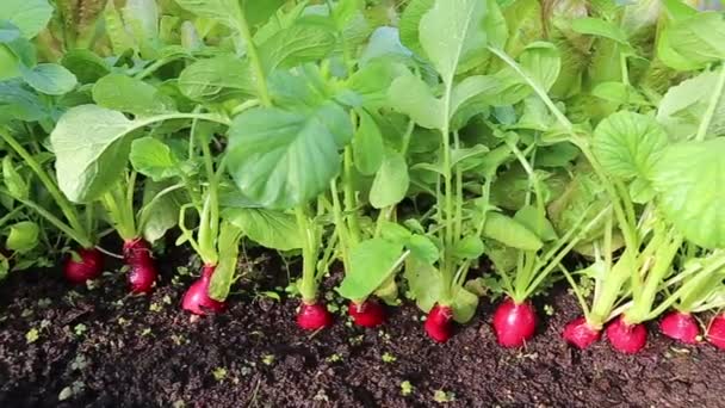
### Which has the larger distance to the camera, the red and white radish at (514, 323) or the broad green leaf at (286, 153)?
red and white radish

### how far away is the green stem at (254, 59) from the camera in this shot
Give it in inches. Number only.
26.5

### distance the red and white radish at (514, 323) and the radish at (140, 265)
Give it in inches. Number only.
10.4

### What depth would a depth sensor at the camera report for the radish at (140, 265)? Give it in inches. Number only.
34.4

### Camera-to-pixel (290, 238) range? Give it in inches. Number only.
31.5

